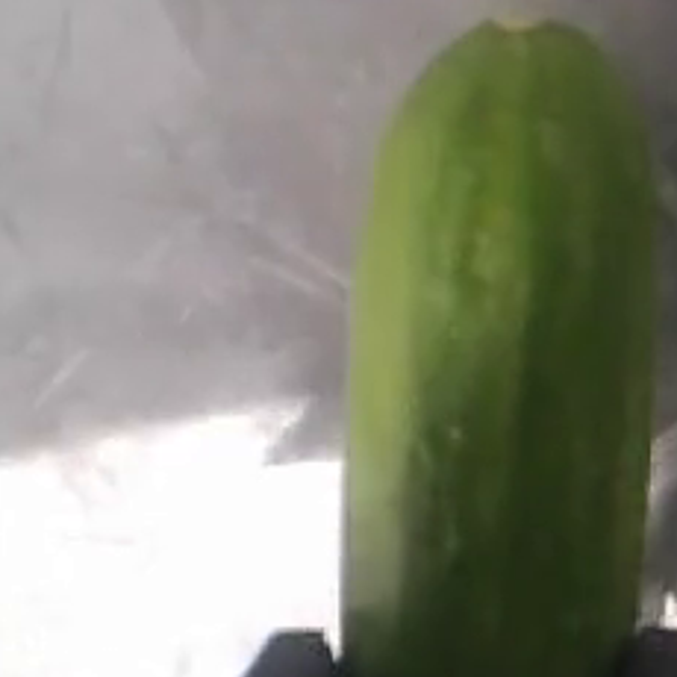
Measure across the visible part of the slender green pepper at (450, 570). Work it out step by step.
True size ≈ 2.3 cm
Opposite edges: (341, 567), (638, 577)
Apparent size = √((638 - 341)² + (577 - 567)²) = 297 px
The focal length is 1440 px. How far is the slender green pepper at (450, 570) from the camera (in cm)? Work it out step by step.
Distance from the camera = focal length × true size / apparent size = 1440 × 2.3 / 297 = 11.2 cm
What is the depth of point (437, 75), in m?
0.115
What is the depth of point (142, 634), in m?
0.154
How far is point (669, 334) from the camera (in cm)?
13.7
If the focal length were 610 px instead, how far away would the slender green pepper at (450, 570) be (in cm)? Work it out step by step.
Distance from the camera = focal length × true size / apparent size = 610 × 2.3 / 297 = 4.7 cm
